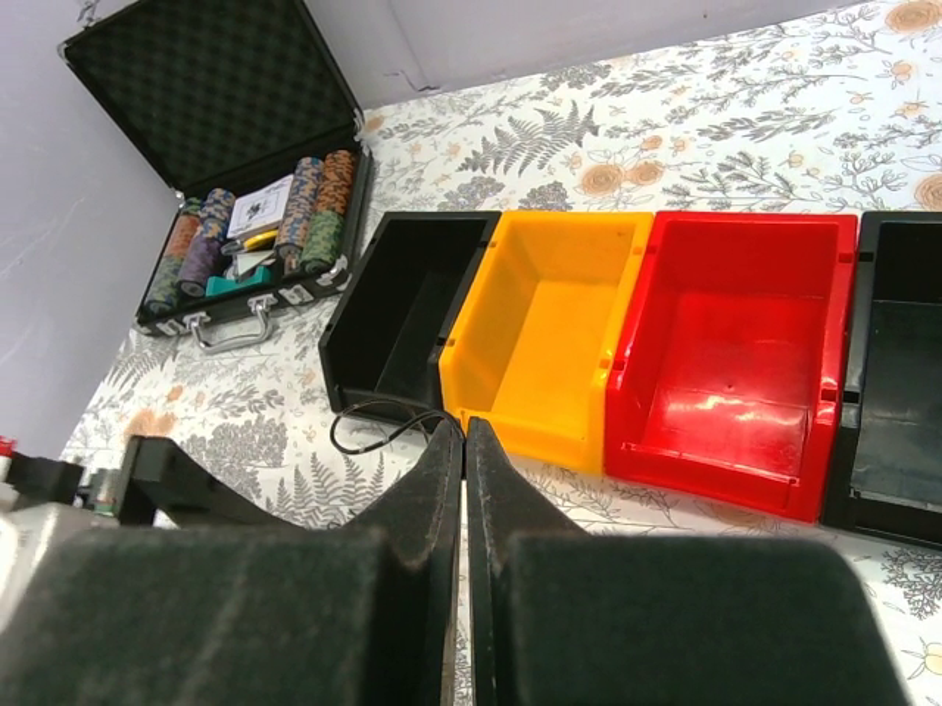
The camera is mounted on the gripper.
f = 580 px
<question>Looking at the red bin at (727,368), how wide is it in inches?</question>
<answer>About 4.7 inches.</answer>
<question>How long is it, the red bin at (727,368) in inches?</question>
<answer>Around 7.1 inches long.</answer>
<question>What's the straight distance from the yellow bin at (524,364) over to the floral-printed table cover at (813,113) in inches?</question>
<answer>~12.8 inches</answer>
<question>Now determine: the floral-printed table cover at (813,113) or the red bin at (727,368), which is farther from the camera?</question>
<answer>The floral-printed table cover is the more distant one.</answer>
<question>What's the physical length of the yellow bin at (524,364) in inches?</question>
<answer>7.1 inches.</answer>
